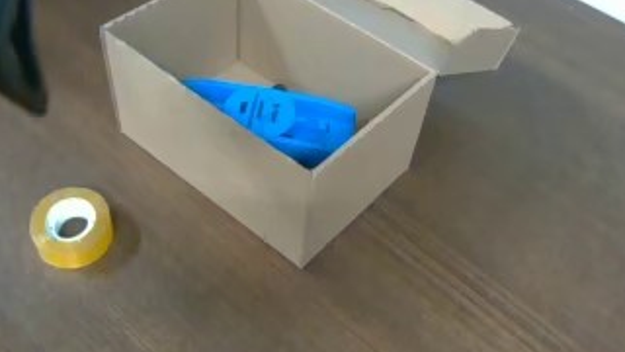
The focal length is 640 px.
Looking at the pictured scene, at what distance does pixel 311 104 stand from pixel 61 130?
0.203 m

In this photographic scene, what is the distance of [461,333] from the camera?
0.424m

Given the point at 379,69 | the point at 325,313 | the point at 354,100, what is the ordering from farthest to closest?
the point at 354,100, the point at 379,69, the point at 325,313

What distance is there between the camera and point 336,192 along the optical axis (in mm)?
420

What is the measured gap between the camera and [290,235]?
431 mm

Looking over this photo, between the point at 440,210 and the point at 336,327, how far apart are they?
0.134 m

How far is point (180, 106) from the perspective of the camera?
1.415 feet

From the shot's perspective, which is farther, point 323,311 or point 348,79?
point 348,79

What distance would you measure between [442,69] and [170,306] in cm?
24.9

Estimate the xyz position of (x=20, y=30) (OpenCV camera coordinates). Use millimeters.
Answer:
(-137, -68, 303)

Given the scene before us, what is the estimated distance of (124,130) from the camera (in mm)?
512

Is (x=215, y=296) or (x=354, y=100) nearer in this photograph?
(x=215, y=296)

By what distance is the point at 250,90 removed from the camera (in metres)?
0.495

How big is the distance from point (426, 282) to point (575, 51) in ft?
1.098

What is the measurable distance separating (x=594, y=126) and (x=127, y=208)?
413 millimetres

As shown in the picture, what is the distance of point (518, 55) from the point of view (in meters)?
0.633

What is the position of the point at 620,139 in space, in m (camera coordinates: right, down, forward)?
(0.276, -0.032, 0.564)

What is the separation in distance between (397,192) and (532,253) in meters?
0.112

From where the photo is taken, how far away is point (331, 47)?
497 mm

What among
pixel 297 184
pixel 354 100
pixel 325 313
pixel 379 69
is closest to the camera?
pixel 297 184

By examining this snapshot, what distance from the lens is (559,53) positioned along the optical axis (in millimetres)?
641

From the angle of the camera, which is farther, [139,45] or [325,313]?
[139,45]

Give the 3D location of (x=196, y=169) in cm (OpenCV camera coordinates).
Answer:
(-8.5, -0.5, 46.8)
